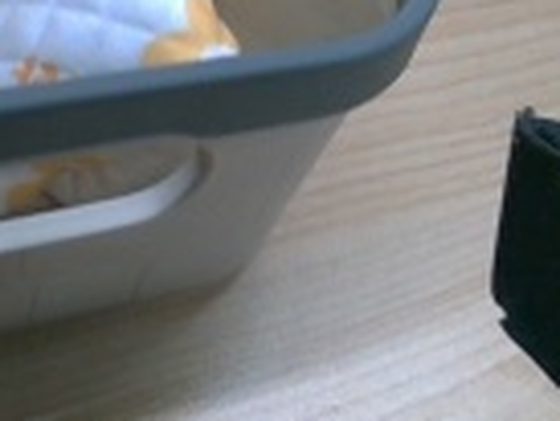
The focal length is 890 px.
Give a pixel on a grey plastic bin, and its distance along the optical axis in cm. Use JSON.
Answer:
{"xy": [304, 71], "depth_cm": 14.2}

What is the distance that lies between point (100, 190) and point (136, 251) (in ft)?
0.057

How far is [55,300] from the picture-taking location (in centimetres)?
18.6

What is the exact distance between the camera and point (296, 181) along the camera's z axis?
0.184 metres

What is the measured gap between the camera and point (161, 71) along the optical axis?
5.13 inches

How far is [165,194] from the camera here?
0.528 ft

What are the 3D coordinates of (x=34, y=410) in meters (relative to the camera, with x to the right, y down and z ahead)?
(-0.053, 0.043, 0.190)

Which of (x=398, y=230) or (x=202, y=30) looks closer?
(x=202, y=30)

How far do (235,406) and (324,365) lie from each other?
2.5 cm

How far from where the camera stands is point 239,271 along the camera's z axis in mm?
219

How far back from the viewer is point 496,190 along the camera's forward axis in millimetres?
266

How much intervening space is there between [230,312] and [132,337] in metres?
0.025

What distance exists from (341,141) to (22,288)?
0.116 m

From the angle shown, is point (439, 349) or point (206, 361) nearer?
point (206, 361)

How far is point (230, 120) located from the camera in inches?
5.63

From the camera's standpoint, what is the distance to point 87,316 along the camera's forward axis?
0.674 feet

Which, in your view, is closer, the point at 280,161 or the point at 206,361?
the point at 280,161

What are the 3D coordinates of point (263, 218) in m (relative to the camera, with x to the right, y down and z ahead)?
(-0.004, 0.002, 0.192)
